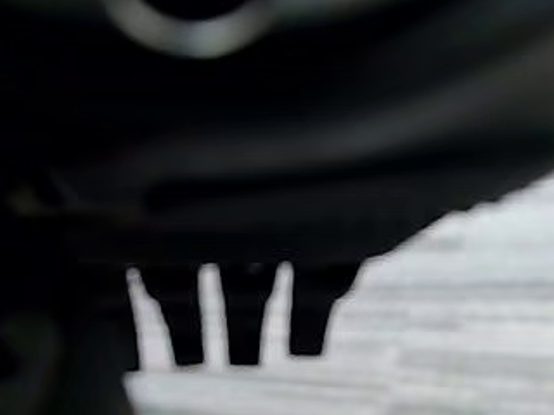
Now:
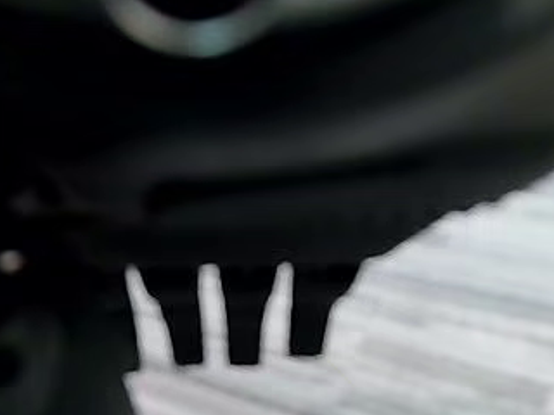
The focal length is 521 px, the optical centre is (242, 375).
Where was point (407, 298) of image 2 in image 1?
[435, 305]
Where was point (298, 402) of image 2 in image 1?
out of view
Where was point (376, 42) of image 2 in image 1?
on the gripper
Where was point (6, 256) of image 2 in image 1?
on the gripper
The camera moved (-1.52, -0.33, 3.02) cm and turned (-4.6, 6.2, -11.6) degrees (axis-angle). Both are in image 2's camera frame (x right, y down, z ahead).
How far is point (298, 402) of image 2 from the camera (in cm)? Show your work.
In image 1: out of view, so can't triangulate
Estimated depth: about 64.5 cm
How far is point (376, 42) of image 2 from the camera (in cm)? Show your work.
In image 1: it moves with the camera, so can't triangulate
Estimated depth: about 4.7 cm
